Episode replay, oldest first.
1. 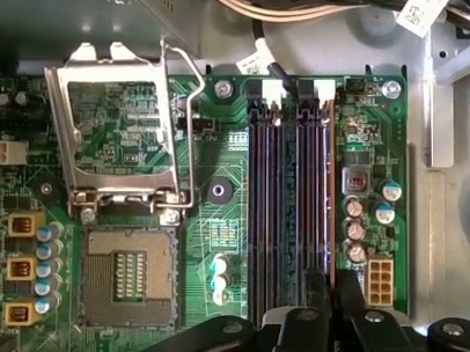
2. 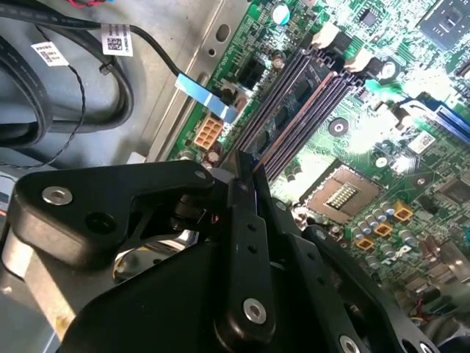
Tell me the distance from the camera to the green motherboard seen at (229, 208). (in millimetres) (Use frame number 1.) 196 millimetres.
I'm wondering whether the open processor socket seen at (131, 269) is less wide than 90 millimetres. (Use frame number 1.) Yes.
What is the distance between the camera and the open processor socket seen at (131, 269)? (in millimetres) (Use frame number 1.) 194 millimetres.
